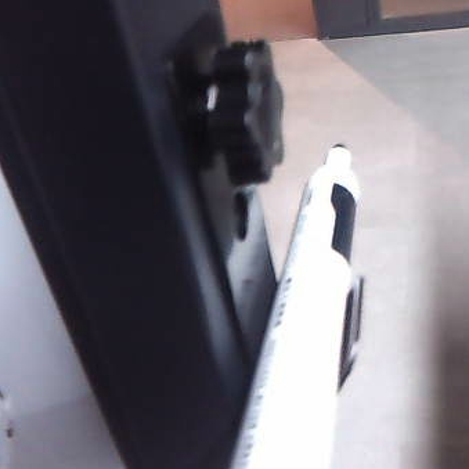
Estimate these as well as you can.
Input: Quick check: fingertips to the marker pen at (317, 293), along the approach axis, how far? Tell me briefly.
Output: The approach depth from the fingertips to the marker pen at (317, 293) is about 34 millimeters.
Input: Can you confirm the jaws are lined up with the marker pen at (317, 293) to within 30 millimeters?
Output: Yes.
